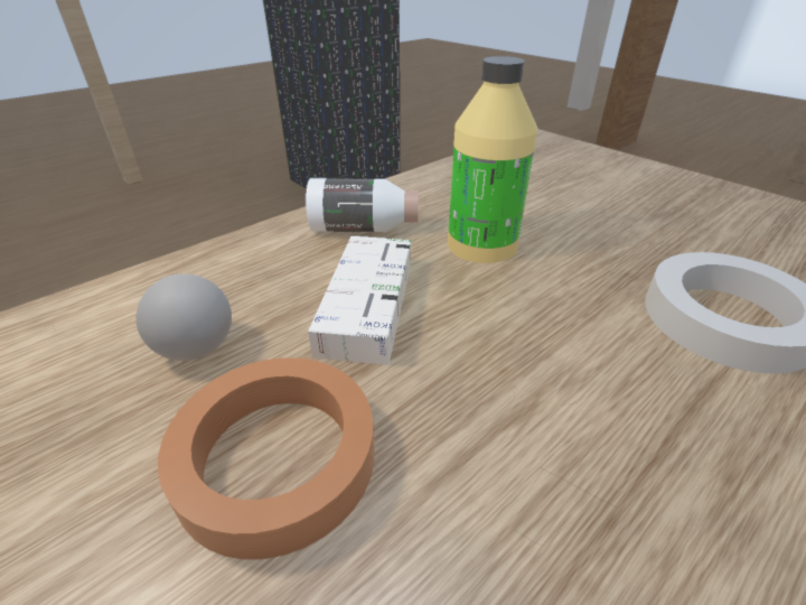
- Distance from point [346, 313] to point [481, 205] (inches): 5.8
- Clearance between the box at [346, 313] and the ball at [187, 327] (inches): 2.1
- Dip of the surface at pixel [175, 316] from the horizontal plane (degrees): 51
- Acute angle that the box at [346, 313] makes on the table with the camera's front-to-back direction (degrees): 8
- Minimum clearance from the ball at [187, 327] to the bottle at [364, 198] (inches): 5.2
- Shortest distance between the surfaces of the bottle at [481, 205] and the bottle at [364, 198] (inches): 1.2
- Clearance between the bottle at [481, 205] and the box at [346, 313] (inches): 1.7
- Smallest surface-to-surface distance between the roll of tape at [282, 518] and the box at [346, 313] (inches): 1.0
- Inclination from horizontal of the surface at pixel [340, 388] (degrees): 0
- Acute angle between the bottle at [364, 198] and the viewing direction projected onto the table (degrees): 88
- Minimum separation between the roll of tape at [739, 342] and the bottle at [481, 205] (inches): 4.4
